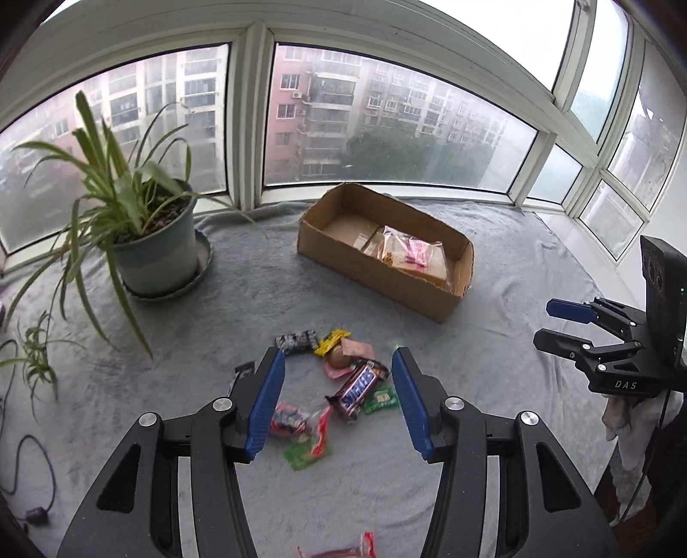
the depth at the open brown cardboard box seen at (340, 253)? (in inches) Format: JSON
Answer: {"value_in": 14.1}
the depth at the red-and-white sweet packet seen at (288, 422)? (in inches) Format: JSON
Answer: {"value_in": 8.6}
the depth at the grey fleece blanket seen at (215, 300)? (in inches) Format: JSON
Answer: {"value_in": 12.6}
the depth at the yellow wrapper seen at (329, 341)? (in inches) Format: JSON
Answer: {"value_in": 11.8}
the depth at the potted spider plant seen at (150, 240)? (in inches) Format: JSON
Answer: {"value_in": 8.8}
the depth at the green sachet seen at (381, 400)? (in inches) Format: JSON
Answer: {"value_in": 10.6}
